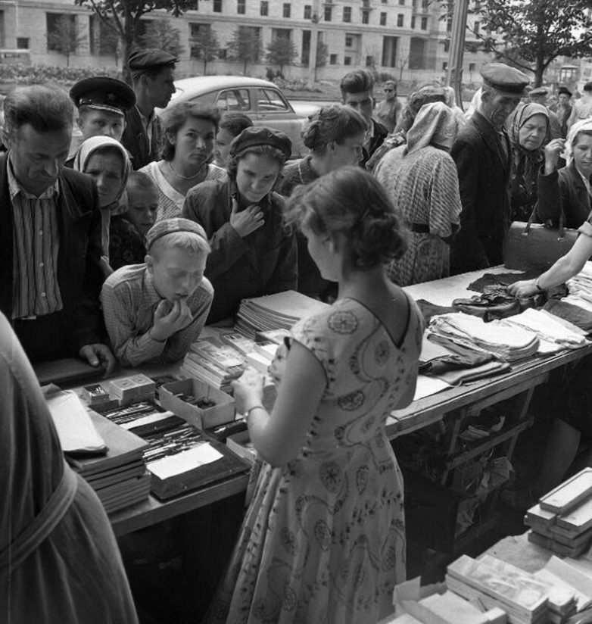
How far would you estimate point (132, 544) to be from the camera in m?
2.52

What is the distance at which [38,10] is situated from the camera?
381 centimetres

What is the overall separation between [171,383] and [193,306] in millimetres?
348

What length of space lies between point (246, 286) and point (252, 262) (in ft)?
0.36

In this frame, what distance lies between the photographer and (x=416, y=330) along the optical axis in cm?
182

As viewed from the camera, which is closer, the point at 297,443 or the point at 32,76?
the point at 297,443

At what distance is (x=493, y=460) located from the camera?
335cm

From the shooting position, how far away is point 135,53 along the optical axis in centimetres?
423

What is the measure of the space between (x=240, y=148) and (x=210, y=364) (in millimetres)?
890

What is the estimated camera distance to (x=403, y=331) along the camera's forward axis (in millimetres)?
1771

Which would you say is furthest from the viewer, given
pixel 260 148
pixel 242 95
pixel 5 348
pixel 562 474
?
pixel 242 95

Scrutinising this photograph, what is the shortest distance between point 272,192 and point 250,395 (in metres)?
1.43

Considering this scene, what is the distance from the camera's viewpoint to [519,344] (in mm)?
3102

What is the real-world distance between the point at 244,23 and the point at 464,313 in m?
2.54

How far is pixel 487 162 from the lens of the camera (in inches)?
171

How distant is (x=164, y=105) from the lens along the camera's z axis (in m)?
4.38

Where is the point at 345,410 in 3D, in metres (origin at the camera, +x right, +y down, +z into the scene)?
(0.12, 0.24, 1.75)

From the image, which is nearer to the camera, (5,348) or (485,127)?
(5,348)

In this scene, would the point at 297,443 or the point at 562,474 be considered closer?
the point at 297,443

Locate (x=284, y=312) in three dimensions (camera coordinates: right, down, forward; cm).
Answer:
(-5, 0, 288)

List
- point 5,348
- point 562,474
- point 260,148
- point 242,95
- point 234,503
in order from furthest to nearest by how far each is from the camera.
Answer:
point 242,95 > point 562,474 > point 260,148 > point 234,503 > point 5,348

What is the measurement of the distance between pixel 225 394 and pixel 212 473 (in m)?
0.37

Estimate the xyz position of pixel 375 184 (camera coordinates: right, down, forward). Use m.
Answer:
(0.18, -0.29, 1.69)
